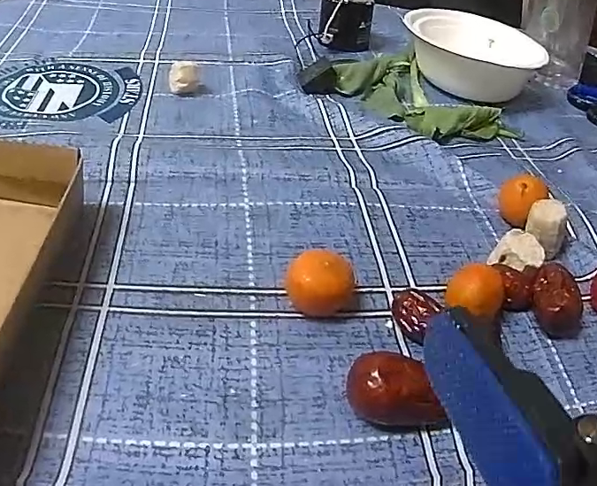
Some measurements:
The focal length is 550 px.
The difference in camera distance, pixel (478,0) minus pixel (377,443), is 103.1 cm.
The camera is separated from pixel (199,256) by 27.8 cm.
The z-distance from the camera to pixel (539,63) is 43.8 cm.
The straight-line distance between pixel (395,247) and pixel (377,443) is 12.4 cm.
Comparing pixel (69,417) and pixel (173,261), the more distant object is pixel (173,261).
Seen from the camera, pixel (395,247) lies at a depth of 30.3 cm.
